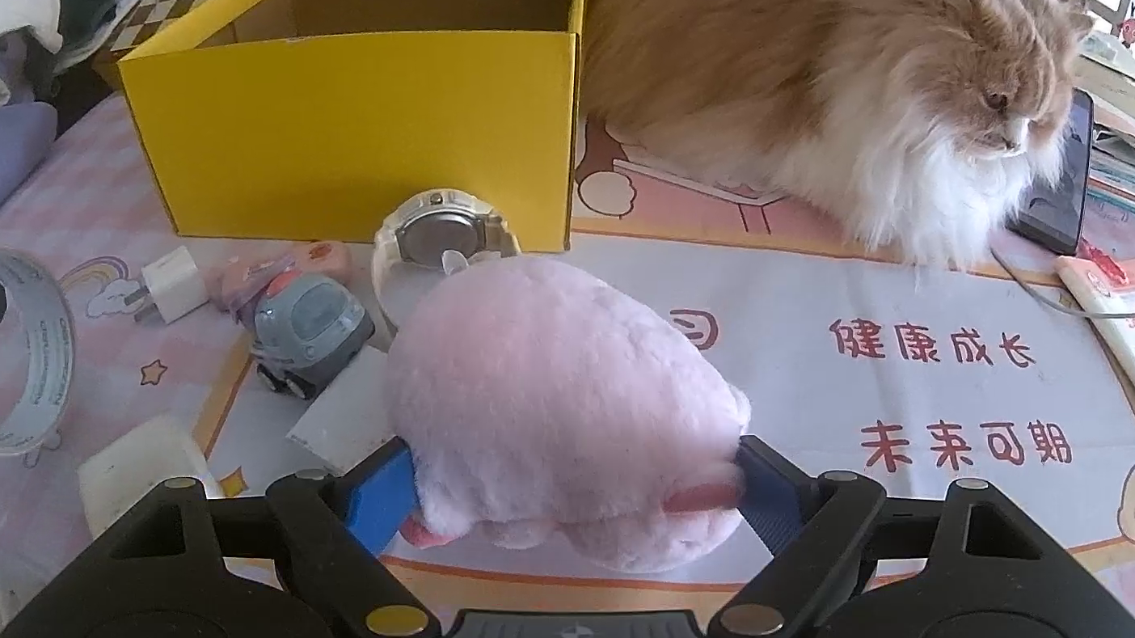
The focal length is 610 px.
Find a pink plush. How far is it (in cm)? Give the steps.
Pixel: (546, 403)
Opposite edges: (385, 389), (741, 434)
Size in the image = √((741 - 385)² + (434 - 389)²) = 359 px
True size ≈ 7.8 cm
Distance from the camera = focal length · true size / size in the image = 610 · 7.8 / 359 = 13.3 cm
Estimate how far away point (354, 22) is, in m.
0.420
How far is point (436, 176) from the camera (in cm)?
28.3
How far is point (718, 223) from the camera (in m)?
0.337
